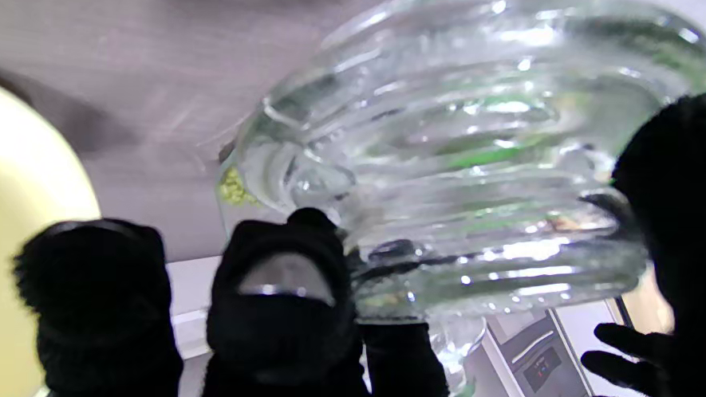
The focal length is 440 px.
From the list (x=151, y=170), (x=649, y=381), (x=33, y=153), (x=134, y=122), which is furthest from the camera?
(x=649, y=381)

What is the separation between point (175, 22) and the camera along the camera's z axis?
120 millimetres

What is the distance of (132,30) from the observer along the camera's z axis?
0.12 meters

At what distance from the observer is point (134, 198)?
24.4cm

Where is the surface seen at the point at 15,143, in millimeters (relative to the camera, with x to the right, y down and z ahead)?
(-107, -18, 127)

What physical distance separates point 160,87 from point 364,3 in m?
0.07

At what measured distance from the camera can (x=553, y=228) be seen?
83 millimetres

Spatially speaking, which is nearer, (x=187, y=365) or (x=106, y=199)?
(x=106, y=199)

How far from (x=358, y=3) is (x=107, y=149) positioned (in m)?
0.12

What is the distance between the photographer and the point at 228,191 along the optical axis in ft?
0.77

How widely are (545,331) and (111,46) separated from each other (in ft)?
3.71

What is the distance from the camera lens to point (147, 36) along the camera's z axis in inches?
4.76

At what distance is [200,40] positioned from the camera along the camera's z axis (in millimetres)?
130

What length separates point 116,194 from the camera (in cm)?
22.8

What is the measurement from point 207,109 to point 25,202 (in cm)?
7.5

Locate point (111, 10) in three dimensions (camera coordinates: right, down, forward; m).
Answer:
(-0.063, -0.049, 0.108)

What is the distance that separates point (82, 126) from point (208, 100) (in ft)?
0.16

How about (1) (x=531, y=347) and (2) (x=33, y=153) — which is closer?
(2) (x=33, y=153)

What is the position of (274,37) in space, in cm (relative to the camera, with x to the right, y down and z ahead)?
(-2.6, -5.2, 14.1)

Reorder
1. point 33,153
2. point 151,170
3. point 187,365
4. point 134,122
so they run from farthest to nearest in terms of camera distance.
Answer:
point 187,365
point 151,170
point 134,122
point 33,153

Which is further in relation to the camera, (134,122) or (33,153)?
(134,122)

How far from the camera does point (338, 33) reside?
0.495 ft
